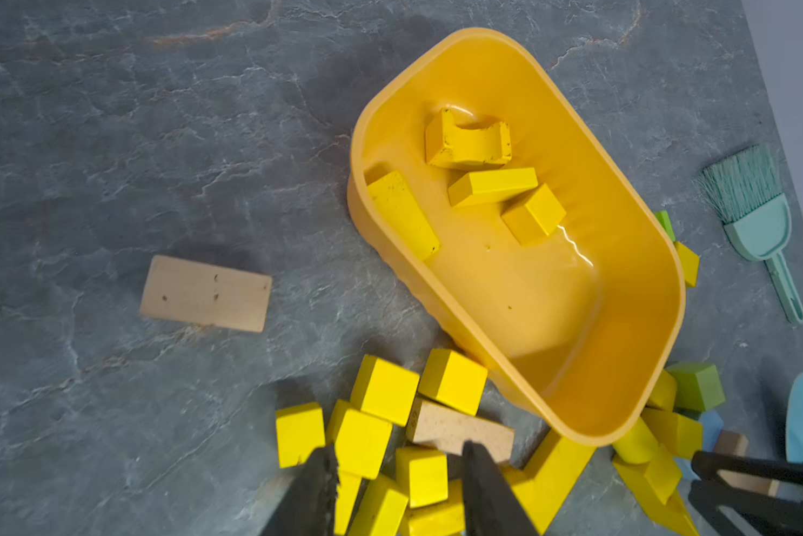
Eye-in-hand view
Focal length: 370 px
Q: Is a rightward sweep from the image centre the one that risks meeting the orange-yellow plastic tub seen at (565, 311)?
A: yes
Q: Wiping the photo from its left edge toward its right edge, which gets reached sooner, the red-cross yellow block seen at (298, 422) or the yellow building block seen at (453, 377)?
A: the red-cross yellow block
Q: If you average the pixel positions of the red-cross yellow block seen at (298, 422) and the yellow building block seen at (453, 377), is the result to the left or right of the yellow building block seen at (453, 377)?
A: left
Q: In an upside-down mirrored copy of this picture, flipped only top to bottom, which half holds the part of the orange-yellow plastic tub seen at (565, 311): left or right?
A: right
